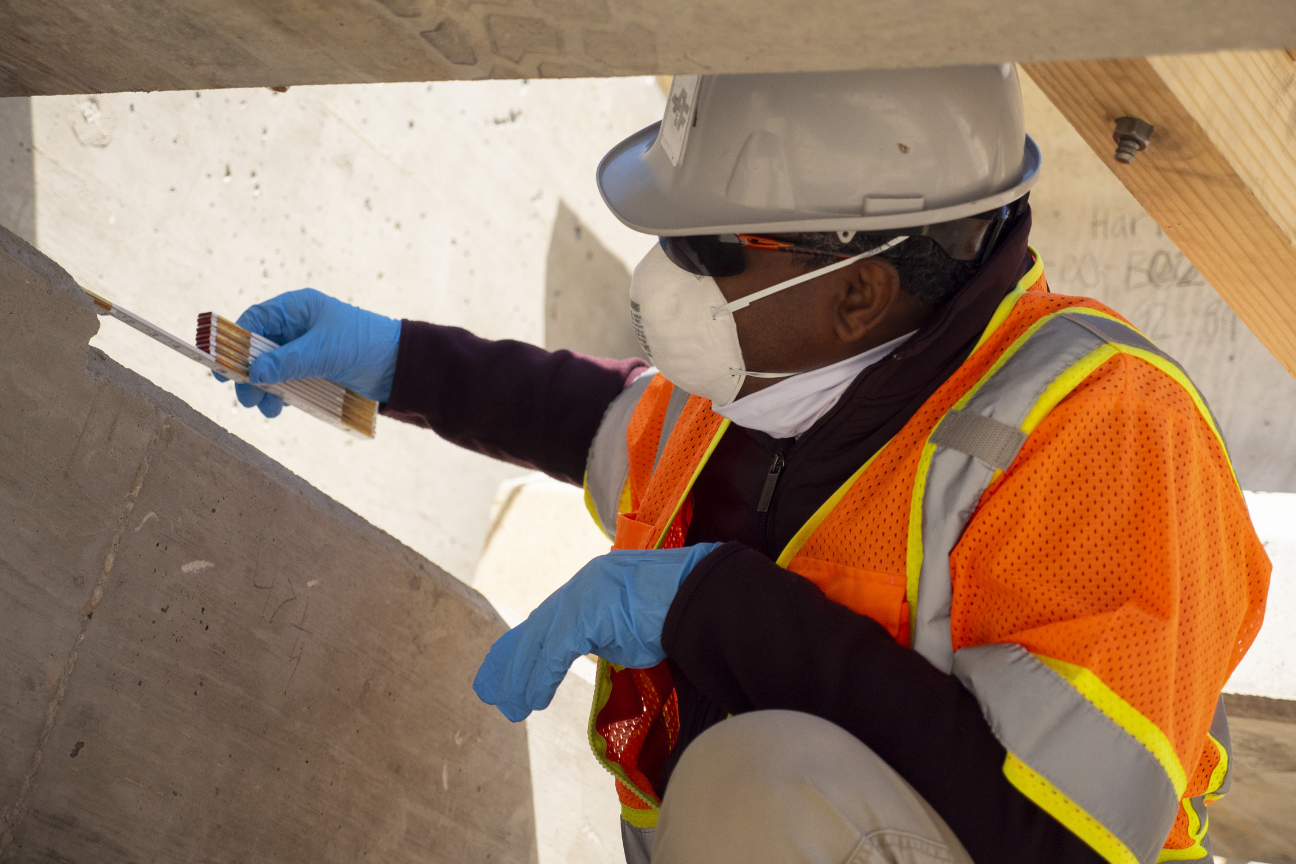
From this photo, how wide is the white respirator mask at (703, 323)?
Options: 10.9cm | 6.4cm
10.9cm
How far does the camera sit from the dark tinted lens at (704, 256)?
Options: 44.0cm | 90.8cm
90.8cm
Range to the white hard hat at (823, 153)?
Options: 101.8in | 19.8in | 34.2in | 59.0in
34.2in
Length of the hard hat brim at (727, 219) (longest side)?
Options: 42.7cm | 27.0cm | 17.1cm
27.0cm
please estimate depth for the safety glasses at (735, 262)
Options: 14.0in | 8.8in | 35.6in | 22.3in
35.6in
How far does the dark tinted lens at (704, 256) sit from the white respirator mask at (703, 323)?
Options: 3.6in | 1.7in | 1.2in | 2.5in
1.7in
